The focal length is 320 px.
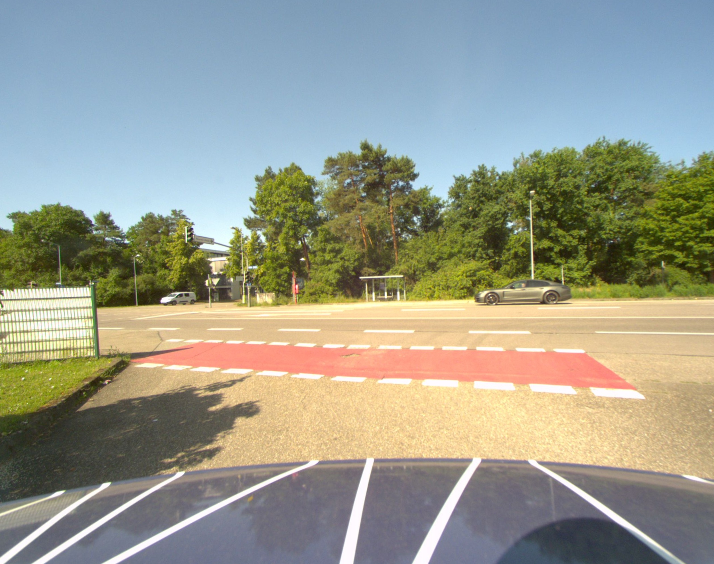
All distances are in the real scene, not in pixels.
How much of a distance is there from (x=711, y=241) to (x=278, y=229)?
38.7 meters

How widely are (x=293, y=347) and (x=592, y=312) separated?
11.3 meters

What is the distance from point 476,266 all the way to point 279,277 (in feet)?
69.6

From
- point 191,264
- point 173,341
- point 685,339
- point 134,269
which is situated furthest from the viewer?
point 134,269

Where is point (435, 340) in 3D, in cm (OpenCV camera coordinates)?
(206, 153, 809)

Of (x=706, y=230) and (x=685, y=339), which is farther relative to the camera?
(x=706, y=230)

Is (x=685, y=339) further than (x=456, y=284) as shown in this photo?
No

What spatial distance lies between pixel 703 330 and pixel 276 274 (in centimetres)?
3316

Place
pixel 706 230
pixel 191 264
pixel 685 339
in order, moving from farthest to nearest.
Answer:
1. pixel 191 264
2. pixel 706 230
3. pixel 685 339

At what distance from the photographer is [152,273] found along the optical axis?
180 ft

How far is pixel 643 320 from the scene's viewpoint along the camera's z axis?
9.43 meters

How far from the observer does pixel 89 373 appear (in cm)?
599

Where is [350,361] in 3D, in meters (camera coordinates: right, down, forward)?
(-0.12, 1.68, 6.58)

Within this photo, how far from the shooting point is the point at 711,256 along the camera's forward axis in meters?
20.2

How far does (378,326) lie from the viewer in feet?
36.1

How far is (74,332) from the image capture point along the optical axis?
6426mm

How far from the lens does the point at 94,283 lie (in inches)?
1592

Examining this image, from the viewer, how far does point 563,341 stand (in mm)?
7136

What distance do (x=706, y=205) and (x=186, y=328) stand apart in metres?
30.6

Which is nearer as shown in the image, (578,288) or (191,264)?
(578,288)

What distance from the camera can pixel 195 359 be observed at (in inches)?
289

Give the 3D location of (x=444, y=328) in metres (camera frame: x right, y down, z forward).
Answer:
(2.82, 1.47, 9.88)

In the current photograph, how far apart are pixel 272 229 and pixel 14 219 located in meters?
52.8
